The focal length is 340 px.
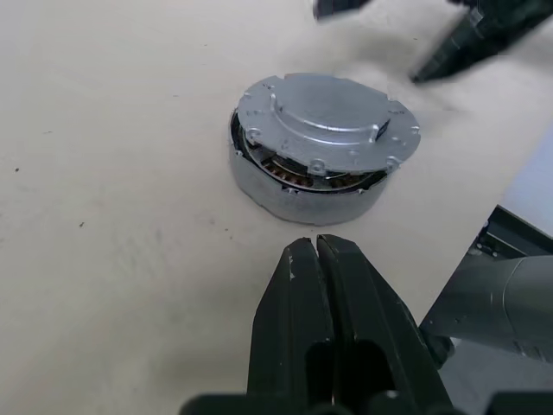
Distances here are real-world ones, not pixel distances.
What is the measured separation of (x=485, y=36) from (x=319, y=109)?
71mm

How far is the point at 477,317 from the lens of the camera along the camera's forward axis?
346 millimetres

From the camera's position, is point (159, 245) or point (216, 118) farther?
point (216, 118)

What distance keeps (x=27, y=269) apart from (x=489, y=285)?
37.6 cm

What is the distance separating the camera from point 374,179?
6.00 inches

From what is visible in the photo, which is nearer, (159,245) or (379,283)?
(379,283)

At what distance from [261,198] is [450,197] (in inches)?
4.18

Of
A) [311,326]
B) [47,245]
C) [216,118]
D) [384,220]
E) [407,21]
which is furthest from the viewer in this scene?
[407,21]

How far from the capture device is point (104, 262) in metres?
0.146

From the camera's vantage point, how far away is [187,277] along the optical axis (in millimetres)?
146

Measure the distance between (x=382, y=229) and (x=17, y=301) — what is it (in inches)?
6.41

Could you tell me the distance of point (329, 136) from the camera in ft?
0.480

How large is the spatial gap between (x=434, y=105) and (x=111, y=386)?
0.801ft

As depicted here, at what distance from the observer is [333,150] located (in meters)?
0.144

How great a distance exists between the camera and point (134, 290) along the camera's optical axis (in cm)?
14.1

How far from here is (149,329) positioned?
132 millimetres

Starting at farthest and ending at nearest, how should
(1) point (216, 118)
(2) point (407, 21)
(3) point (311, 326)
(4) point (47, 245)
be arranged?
(2) point (407, 21) → (1) point (216, 118) → (4) point (47, 245) → (3) point (311, 326)

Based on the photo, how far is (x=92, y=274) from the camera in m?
0.143

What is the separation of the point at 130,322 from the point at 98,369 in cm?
1.9

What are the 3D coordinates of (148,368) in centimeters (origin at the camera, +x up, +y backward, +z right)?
(-5.8, -12.4, -4.7)

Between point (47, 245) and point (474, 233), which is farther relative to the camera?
point (474, 233)

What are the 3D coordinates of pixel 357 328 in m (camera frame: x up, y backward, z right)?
(-0.021, -0.060, 0.014)

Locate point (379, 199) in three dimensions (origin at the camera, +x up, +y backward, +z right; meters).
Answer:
(0.006, -0.183, 0.054)
